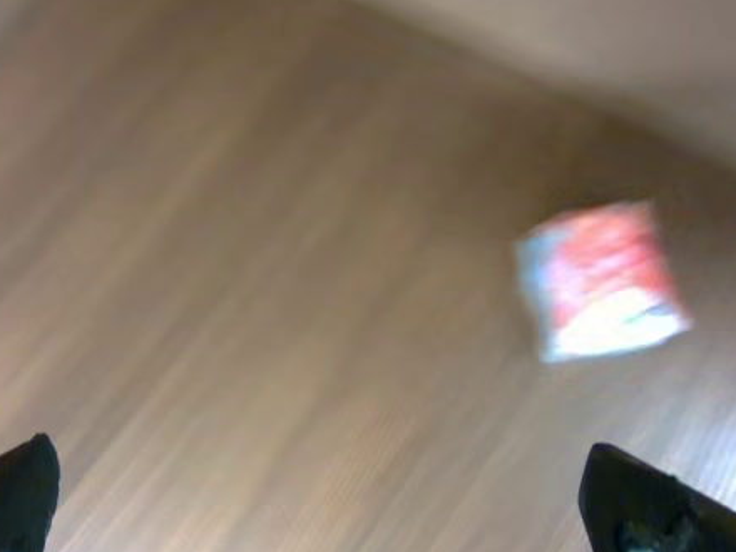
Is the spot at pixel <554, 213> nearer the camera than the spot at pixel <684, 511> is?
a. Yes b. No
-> b
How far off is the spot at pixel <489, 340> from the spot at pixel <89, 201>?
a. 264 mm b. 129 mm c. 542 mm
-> a
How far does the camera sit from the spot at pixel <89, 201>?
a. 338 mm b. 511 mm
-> a
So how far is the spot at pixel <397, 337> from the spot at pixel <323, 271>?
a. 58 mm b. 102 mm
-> a
